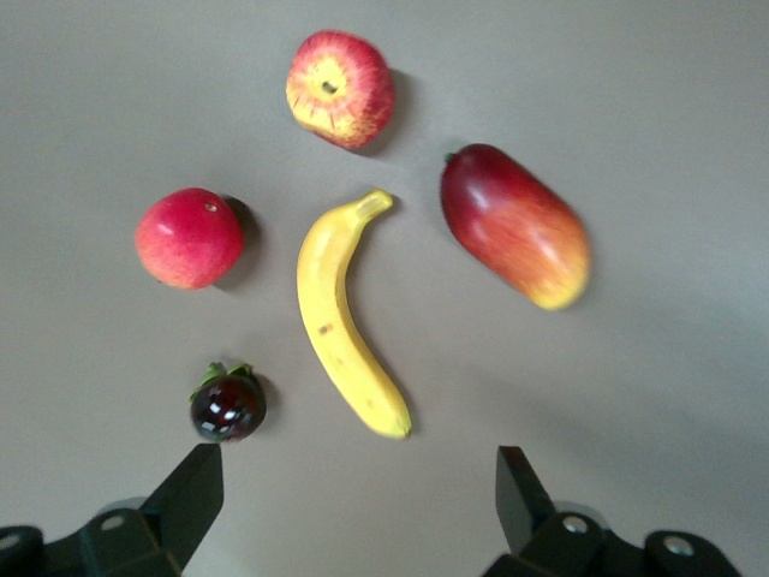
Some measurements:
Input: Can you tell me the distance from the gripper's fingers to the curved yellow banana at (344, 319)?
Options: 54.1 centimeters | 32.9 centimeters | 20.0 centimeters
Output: 20.0 centimeters
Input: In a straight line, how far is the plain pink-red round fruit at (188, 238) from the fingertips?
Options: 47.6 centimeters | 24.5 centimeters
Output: 24.5 centimeters
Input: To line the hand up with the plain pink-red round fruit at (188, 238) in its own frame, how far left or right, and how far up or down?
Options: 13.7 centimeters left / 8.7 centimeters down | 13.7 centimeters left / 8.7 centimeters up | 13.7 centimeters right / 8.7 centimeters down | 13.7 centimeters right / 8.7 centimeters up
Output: 13.7 centimeters left / 8.7 centimeters up
